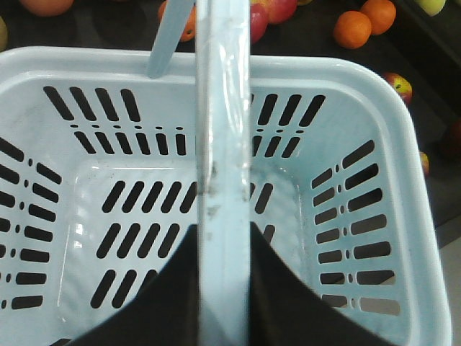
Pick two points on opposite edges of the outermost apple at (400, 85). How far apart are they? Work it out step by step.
Physical size ≈ 5.8 cm
Edges: (389, 72), (411, 98)
Size in pixels = √((411 - 389)² + (98 - 72)²) = 34 px
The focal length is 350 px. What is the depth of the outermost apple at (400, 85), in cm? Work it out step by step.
Distance = focal length × physical size / size in pixels = 350 × 5.8 / 34 = 59.7 cm
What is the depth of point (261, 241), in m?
0.101
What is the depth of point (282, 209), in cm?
34.3
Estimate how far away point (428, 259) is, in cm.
19.4
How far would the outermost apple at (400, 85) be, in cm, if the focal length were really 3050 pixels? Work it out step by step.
Distance = focal length × physical size / size in pixels = 3050 × 5.8 / 34 = 520.3 cm
